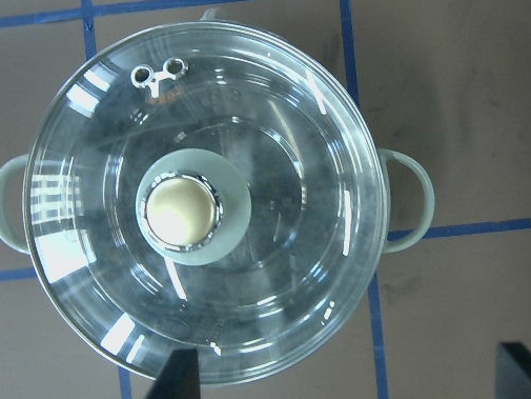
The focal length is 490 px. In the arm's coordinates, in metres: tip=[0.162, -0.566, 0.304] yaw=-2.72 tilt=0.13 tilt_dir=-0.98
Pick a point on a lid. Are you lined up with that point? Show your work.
Lid: at (205, 196)
Going straight down, the gripper lands at: (331, 263)
Gap right in the picture ≈ -0.070 m
Gap up in the picture ≈ 0.051 m
Picture right, in the arm's axes = (cos(yaw), sin(yaw)) = (cos(-2.72), sin(-2.72)) = (-0.912, -0.409)
Picture up, in the arm's axes = (-sin(yaw), cos(yaw)) = (0.409, -0.912)
Move = gap right * picture right + gap up * picture up = -0.070 * (-0.912, -0.409) + 0.051 * (0.409, -0.912) = (0.085, -0.018) m
Target = tip + move = (0.162, -0.566) + (0.085, -0.018) = (0.247, -0.584) m
Length of the move = sqrt(0.085^2 + (-0.018)^2) = 0.087 m
Lined up (within 0.02 m)? 0.087 >= 0.02, so no
